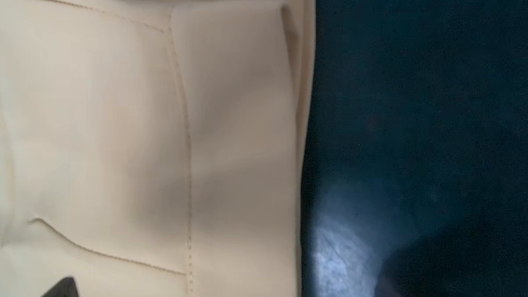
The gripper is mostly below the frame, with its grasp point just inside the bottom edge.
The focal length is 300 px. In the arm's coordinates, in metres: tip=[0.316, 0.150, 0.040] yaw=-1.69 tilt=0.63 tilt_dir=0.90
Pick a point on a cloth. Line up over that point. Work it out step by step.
Cloth: pixel (98, 85)
Going straight down, the gripper lands at: (244, 267)
Offset right in the picture: about -0.059 m
Offset up in the picture: about 0.059 m
Picture right, in the arm's axes = (cos(yaw), sin(yaw)) = (cos(-1.69), sin(-1.69)) = (-0.119, -0.993)
Picture up, in the arm's axes = (-sin(yaw), cos(yaw)) = (0.993, -0.119)
Move = offset right * picture right + offset up * picture up = -0.059 * (-0.119, -0.993) + 0.059 * (0.993, -0.119) = (0.066, 0.052) m
New position = tip + move = (0.316, 0.150) + (0.066, 0.052) = (0.382, 0.202) m
Length of the move = sqrt(0.066^2 + 0.052^2) = 0.084 m
Lined up before moving (within 0.02 m)? 0.084 >= 0.02, so no
